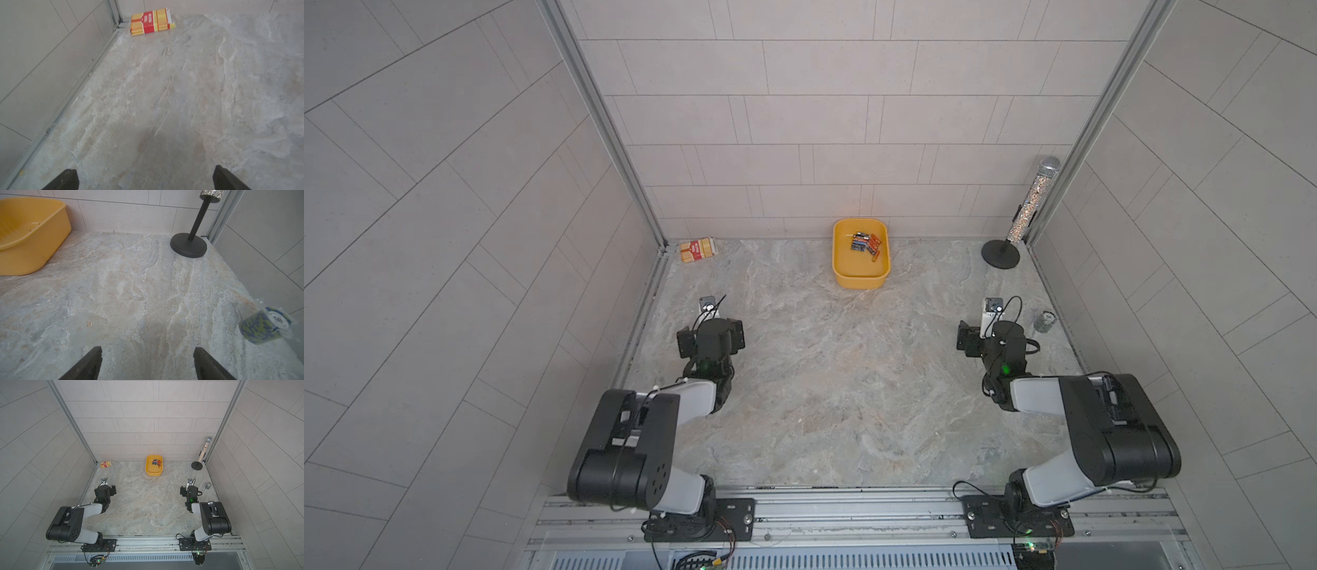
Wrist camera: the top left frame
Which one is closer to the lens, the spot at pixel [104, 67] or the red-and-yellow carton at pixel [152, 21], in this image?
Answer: the spot at pixel [104, 67]
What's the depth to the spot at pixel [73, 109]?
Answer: 24.9 centimetres
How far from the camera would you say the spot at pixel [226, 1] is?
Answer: 33.9 centimetres
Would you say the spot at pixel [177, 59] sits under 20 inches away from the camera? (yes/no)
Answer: yes
